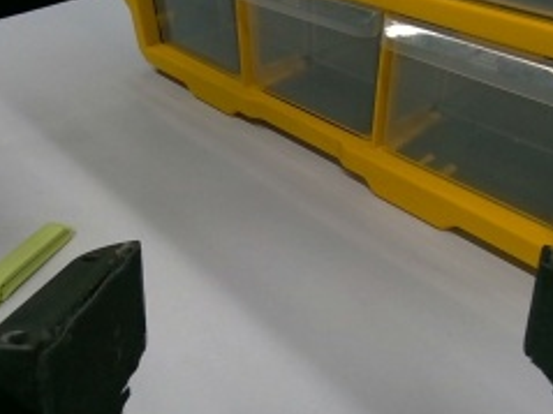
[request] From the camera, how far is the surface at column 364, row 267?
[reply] 26.5 cm.
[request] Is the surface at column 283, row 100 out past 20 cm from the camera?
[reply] Yes.
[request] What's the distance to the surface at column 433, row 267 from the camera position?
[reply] 26.2 cm.
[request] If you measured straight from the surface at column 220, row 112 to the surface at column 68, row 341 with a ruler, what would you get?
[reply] 34.6 cm.
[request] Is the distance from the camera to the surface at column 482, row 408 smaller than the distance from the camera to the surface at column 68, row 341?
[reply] No.
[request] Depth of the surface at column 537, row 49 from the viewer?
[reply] 20.9 cm.
